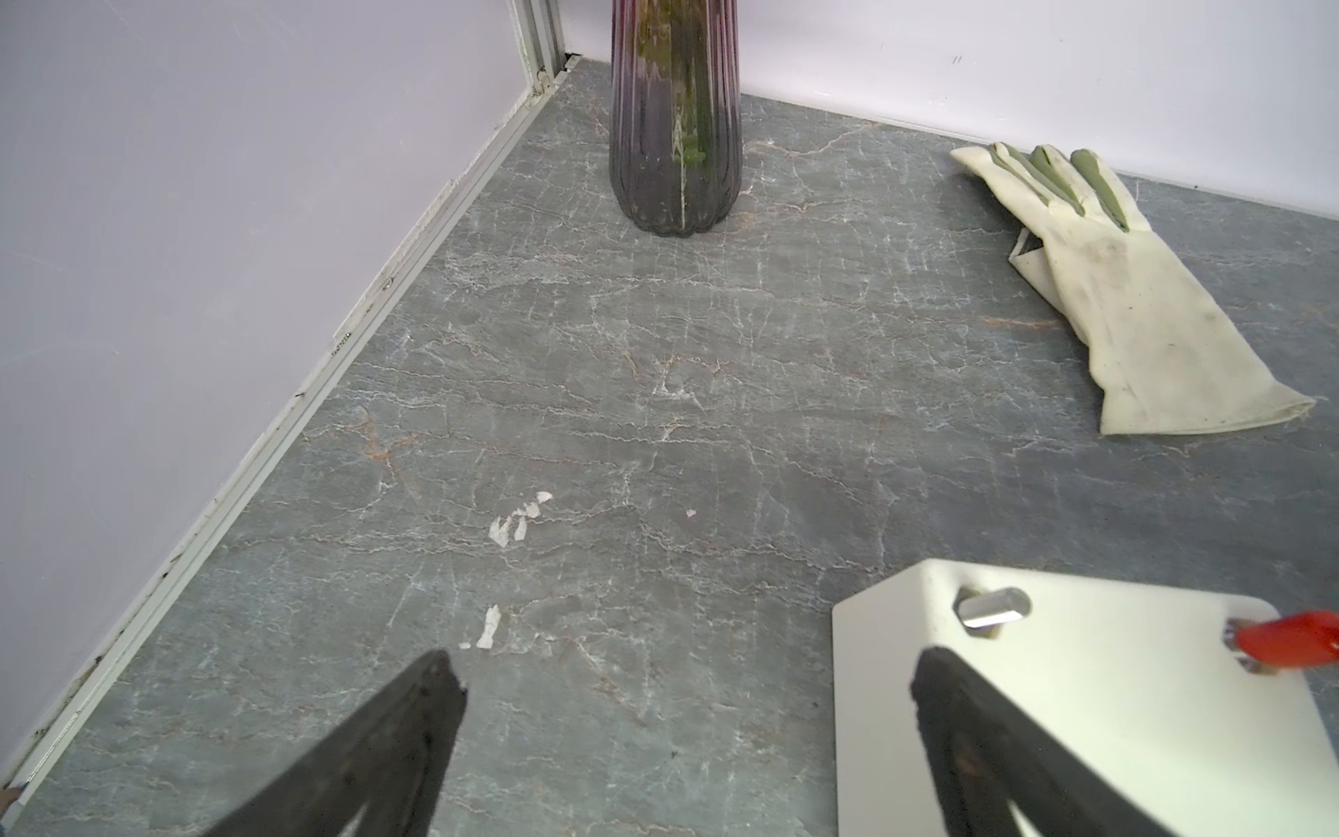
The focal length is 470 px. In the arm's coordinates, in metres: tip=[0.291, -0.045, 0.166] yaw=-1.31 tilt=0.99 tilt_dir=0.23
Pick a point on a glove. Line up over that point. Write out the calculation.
Glove: at (1178, 370)
Where the gripper would land: (665, 690)
Error right in the image ~ 0.334 m
Error up in the image ~ 0.168 m
Image right, in the arm's axes = (cos(yaw), sin(yaw)) = (cos(-1.31), sin(-1.31)) = (0.258, -0.966)
Image up, in the arm's axes = (-sin(yaw), cos(yaw)) = (0.966, 0.258)
Move = error right * image right + error up * image up = 0.334 * (0.258, -0.966) + 0.168 * (0.966, 0.258) = (0.248, -0.279) m
Goal = tip + move = (0.291, -0.045) + (0.248, -0.279) = (0.539, -0.324) m
Distance to move = sqrt(0.248**2 + (-0.279)**2) = 0.373 m
Lined up to begin with (within 0.02 m)? 0.373 >= 0.02, so no
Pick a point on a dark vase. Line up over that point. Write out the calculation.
Dark vase: at (676, 149)
Where the gripper would land: (665, 690)
Error right in the image ~ 0.006 m
Error up in the image ~ 0.309 m
Image right, in the arm's axes = (cos(yaw), sin(yaw)) = (cos(-1.31), sin(-1.31)) = (0.258, -0.966)
Image up, in the arm's axes = (-sin(yaw), cos(yaw)) = (0.966, 0.258)
Move = error right * image right + error up * image up = 0.006 * (0.258, -0.966) + 0.309 * (0.966, 0.258) = (0.300, 0.074) m
Goal = tip + move = (0.291, -0.045) + (0.300, 0.074) = (0.591, 0.029) m
Distance to move = sqrt(0.300**2 + 0.074**2) = 0.309 m
Lined up to begin with (within 0.02 m)? 0.309 >= 0.02, so no
